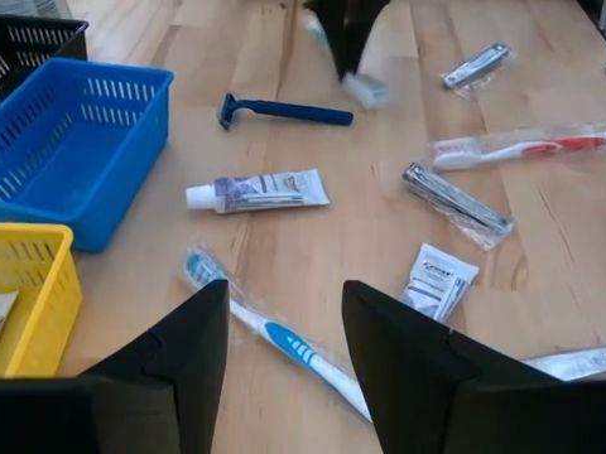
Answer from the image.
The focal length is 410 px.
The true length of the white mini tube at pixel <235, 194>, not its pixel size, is 4 inches.
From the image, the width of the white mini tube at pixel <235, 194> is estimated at 1 inch.
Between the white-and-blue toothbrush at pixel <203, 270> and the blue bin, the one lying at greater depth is the blue bin.
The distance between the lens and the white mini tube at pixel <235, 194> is 11 inches.
